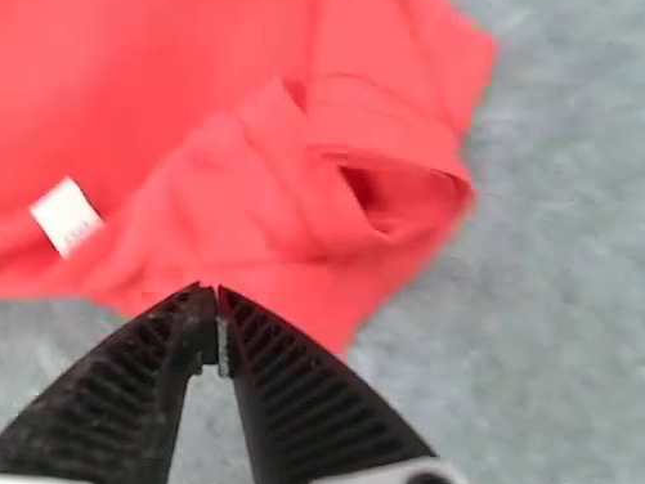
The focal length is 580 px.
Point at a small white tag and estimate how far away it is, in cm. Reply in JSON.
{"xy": [63, 211], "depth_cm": 18.2}
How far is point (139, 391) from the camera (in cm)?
9.8
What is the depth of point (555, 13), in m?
0.198
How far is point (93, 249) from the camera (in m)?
0.181
